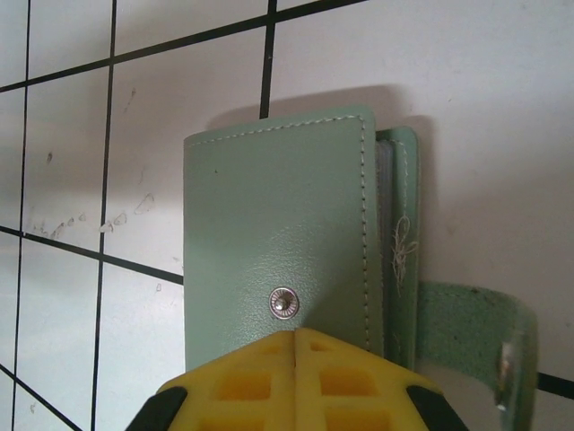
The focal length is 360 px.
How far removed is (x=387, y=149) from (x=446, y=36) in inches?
1.30

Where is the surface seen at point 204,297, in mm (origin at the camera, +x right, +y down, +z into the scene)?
(-26, 25, 114)

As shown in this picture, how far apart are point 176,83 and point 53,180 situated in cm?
11.7

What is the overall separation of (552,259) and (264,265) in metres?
0.07

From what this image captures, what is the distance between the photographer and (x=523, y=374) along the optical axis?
82 mm

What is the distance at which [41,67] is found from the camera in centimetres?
22.1

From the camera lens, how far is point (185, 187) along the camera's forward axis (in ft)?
0.39

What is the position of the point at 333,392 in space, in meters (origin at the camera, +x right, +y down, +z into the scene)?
(0.010, 0.035, 0.072)

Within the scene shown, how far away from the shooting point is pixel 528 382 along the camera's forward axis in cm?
8.2

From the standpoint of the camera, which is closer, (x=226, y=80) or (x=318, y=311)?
(x=318, y=311)

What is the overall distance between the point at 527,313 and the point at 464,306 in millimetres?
14

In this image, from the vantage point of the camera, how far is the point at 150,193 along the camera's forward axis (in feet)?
0.53

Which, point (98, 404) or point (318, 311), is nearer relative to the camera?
point (318, 311)

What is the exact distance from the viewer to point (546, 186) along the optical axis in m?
0.08

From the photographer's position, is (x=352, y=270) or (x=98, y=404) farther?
(x=98, y=404)

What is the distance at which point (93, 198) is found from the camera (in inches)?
7.37

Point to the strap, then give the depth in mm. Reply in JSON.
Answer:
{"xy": [471, 328], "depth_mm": 88}

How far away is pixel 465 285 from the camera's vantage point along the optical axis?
90 millimetres

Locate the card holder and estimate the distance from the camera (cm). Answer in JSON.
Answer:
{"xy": [279, 233], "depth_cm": 9.9}
